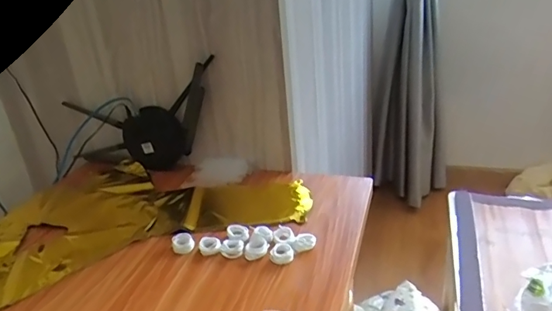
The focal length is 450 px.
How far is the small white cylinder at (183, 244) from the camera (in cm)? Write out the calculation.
Endpoints: (171, 243), (195, 243)
True span ≈ 3.2 cm
Span in the image = 195 - 171 = 24 px
Depth = focal length * true span / span in the image = 450 * 3.2 / 24 = 60.0 cm
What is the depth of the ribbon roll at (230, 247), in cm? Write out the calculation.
Endpoints: (220, 248), (243, 248)
True span ≈ 3.1 cm
Span in the image = 243 - 220 = 23 px
Depth = focal length * true span / span in the image = 450 * 3.1 / 23 = 60.7 cm
